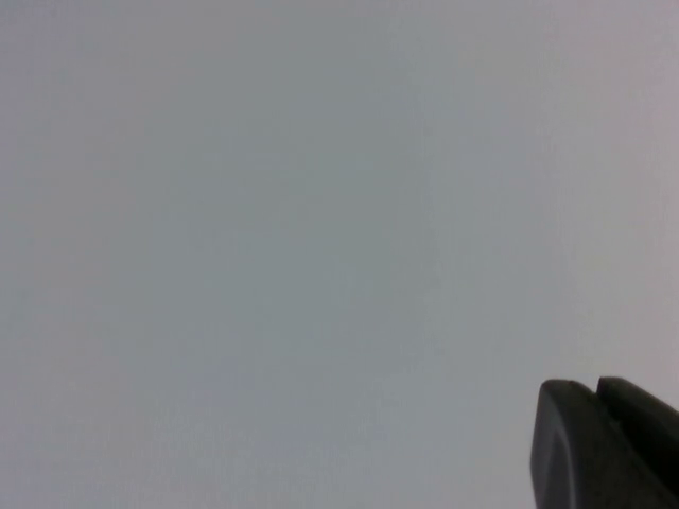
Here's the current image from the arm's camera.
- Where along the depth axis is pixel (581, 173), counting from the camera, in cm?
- Roughly 58.5cm.
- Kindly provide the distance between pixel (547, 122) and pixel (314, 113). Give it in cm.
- Roughly 21.2cm.
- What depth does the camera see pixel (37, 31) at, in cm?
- Roughly 56.8cm.
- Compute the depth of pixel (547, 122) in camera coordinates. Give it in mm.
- Roughly 586mm.
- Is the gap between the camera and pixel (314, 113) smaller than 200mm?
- No.
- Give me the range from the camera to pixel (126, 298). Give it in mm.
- Roughly 569mm.
